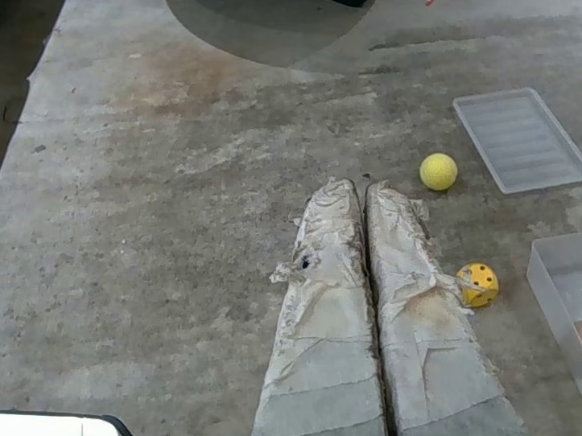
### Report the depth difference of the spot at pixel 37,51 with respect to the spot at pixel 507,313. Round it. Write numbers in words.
Twenty-two inches.

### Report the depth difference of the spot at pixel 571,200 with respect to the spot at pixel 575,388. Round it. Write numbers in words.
Eight inches.

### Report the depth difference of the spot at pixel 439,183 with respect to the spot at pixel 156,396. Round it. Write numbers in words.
Six inches.

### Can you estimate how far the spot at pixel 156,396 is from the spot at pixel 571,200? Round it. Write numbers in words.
Thirty inches.

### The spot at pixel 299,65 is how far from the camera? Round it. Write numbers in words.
Forty-eight inches.

